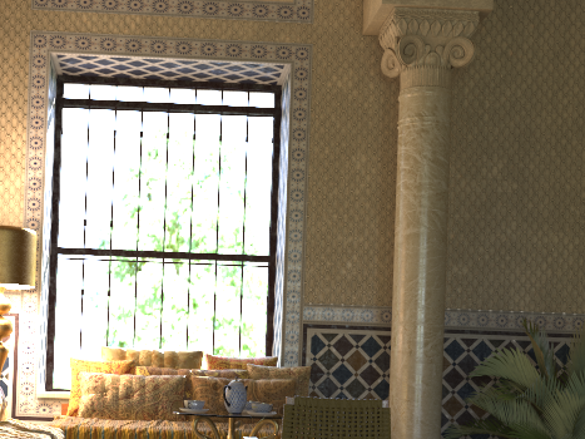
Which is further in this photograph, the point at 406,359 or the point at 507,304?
the point at 507,304

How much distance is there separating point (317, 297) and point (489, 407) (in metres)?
2.45

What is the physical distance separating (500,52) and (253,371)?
15.8 feet

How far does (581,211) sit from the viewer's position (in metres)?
13.5

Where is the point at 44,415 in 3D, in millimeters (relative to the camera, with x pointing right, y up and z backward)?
(-2849, -2240, -12436)

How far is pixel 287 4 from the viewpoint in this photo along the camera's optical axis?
44.1 feet

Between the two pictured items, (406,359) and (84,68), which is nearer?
(406,359)

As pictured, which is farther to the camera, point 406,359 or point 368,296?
point 368,296

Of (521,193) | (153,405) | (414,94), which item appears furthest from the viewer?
(521,193)

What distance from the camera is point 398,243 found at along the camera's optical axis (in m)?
12.5

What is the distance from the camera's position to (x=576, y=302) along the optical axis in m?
13.4

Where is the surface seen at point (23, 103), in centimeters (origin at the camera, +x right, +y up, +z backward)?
(-312, 134, -1291)

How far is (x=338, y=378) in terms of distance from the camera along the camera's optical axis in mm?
12919

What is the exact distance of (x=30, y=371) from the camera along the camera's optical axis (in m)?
12.5

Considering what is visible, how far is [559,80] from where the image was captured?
13721 mm

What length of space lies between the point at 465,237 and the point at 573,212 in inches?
52.2

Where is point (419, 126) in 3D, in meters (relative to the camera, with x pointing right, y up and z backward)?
(1.37, 1.00, -12.50)

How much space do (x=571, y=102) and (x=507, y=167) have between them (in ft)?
3.57

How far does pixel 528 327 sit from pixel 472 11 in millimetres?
3659

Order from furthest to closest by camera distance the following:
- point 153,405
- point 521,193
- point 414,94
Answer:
point 521,193, point 414,94, point 153,405

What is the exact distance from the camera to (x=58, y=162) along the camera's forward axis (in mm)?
13811

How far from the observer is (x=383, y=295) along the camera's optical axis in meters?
13.1

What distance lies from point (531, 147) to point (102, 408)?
5.92 m
